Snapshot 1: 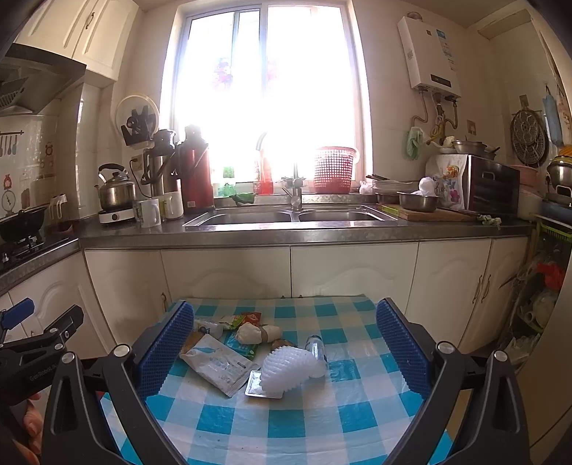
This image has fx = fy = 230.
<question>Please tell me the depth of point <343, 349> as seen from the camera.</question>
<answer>roughly 16.6in</answer>
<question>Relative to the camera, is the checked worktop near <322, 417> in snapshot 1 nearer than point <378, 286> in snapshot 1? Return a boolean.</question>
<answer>true</answer>
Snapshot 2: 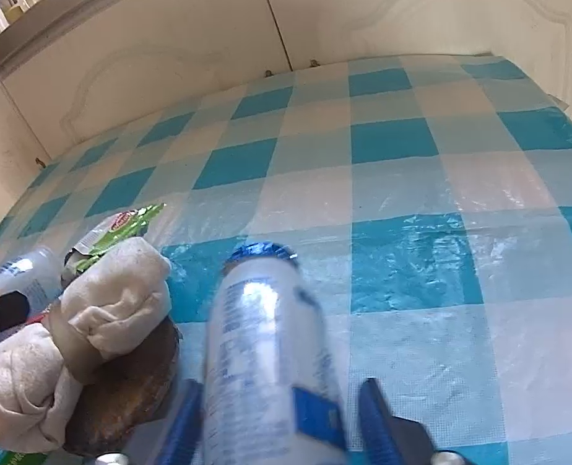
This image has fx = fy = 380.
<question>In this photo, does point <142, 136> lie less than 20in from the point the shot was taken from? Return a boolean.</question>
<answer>true</answer>
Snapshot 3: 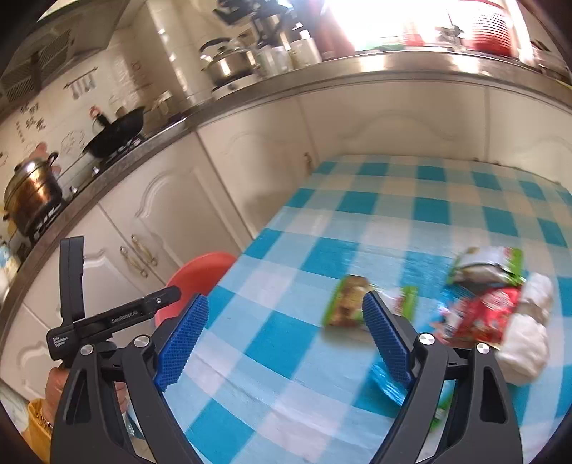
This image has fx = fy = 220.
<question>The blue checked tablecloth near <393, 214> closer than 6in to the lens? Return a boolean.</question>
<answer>false</answer>
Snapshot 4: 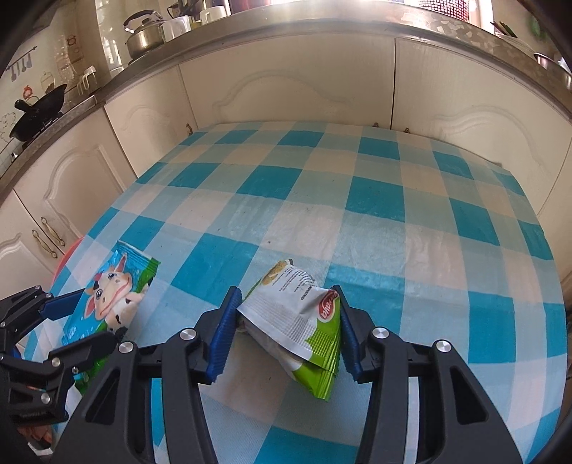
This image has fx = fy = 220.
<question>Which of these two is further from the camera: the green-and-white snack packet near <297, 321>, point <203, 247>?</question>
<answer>point <203, 247></answer>
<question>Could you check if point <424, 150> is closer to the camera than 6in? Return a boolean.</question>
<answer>false</answer>
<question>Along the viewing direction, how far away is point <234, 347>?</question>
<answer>roughly 4.7in</answer>
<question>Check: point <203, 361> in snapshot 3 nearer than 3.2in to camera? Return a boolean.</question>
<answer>false</answer>
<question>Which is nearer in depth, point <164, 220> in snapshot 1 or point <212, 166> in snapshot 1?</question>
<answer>point <164, 220> in snapshot 1</answer>
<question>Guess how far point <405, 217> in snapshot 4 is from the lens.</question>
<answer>roughly 6.9in</answer>
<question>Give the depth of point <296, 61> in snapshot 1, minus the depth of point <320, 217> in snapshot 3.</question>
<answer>29.2in</answer>
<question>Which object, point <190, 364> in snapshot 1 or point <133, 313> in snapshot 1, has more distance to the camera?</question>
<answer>point <133, 313> in snapshot 1</answer>
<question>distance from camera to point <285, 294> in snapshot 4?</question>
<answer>roughly 4.1in</answer>
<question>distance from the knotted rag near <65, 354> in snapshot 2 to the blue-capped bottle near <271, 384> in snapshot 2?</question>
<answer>roughly 2.9in</answer>
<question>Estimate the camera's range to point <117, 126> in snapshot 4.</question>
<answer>roughly 19.5in</answer>
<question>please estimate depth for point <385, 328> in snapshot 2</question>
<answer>roughly 5.5in</answer>
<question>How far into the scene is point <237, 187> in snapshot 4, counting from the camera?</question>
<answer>roughly 9.0in</answer>
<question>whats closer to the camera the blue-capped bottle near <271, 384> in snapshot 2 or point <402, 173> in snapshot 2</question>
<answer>the blue-capped bottle near <271, 384> in snapshot 2</answer>
